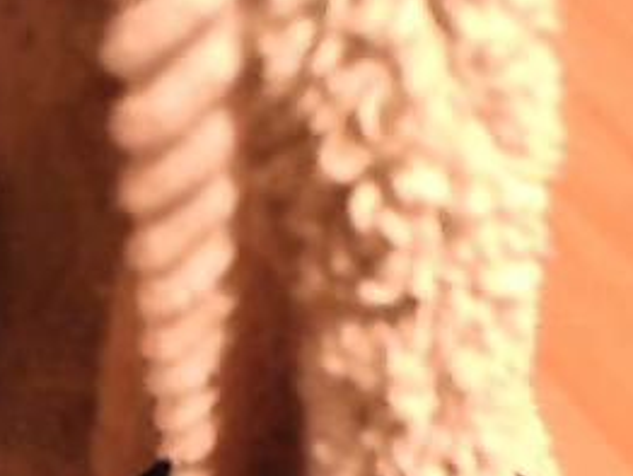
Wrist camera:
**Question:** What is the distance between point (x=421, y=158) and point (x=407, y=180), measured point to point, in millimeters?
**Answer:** 2mm

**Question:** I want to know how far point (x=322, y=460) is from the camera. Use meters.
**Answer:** 0.098m

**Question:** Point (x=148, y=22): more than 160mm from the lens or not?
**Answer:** no

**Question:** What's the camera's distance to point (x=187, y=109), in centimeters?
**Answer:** 8.5cm

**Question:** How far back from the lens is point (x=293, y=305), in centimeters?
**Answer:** 9.3cm

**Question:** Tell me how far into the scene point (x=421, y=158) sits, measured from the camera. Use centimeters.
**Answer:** 8.2cm

